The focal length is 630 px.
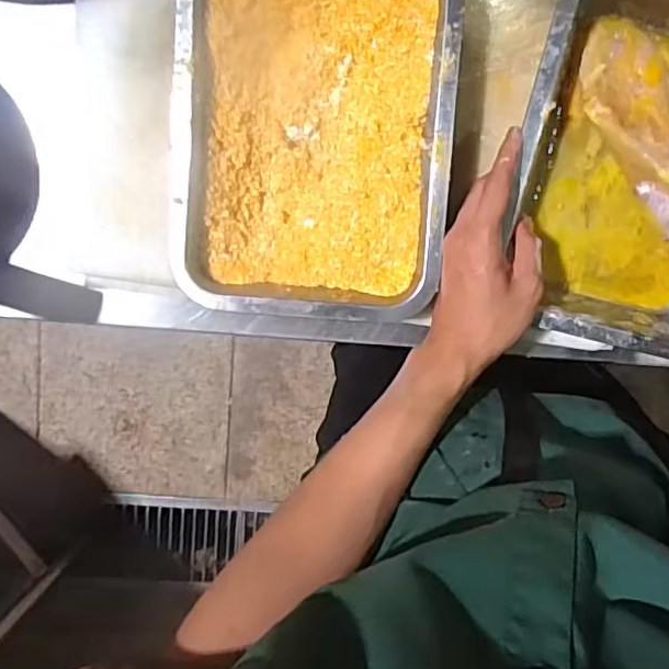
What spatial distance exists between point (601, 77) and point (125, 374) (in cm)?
123.6

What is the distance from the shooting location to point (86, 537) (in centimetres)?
147.6

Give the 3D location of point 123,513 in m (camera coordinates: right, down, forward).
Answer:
(-0.458, 0.389, 1.492)

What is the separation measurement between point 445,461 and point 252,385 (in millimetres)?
1043

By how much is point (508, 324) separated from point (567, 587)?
188 millimetres

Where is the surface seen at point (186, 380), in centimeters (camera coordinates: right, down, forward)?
(-32.0, 9.5, 144.9)

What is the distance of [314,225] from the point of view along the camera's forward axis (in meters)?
0.472

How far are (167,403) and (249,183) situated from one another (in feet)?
3.474

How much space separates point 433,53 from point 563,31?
0.090 m

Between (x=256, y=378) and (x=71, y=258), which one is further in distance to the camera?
(x=256, y=378)

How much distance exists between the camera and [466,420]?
452 mm

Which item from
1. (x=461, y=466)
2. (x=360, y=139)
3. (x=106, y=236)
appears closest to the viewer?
(x=461, y=466)

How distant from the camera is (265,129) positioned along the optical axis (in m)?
0.471

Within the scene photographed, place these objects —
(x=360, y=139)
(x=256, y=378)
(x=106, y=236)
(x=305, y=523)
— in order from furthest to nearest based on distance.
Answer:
(x=256, y=378) > (x=106, y=236) > (x=360, y=139) > (x=305, y=523)

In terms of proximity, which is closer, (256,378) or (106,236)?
(106,236)

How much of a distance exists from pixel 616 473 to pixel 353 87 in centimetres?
32.9

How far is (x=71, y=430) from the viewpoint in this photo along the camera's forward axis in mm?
1483

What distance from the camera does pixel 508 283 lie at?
417mm

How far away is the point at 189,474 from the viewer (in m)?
1.481

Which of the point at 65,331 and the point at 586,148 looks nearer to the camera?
the point at 586,148

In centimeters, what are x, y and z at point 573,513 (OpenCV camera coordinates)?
(11.7, 8.7, 30.7)

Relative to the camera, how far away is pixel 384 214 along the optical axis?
45.4 centimetres

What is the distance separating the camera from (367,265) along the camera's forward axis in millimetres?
469
